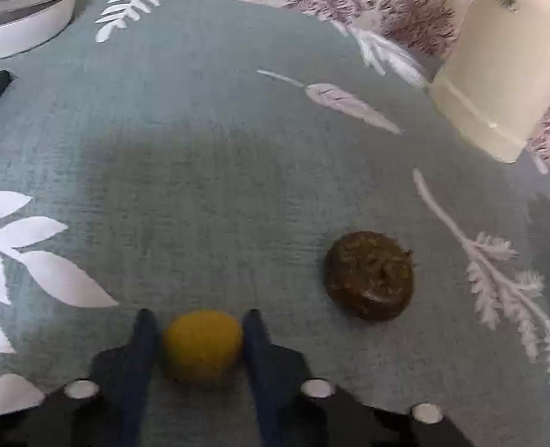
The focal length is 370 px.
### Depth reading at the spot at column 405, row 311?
16 cm

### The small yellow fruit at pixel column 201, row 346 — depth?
10 cm

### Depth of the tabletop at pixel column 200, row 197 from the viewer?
17 cm

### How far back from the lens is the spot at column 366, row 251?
15 cm

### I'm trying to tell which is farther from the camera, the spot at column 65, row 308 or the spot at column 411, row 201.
The spot at column 411, row 201

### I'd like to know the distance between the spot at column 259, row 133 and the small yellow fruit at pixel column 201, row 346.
14 cm

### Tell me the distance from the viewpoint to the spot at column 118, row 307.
12 cm

